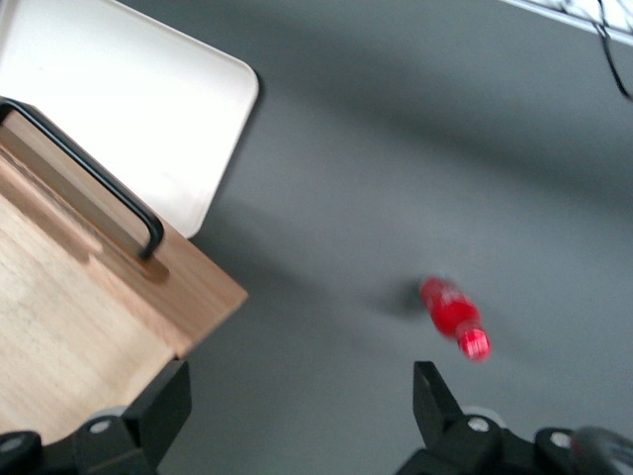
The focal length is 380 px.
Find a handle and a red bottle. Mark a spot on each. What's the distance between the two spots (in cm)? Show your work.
Handle: at (30, 113), depth ≈ 28.1 cm
Red bottle: at (453, 312), depth ≈ 42.0 cm
Gap in the image plane ≈ 40.3 cm
Depth gap = 42.0 − 28.1 = 13.9 cm
Straight-line distance = √(gap in the image plane² + depth gap²) = √(40.3² + 13.9²) = 42.6 cm
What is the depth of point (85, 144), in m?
0.559
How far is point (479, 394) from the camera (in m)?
0.567
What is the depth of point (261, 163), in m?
0.546
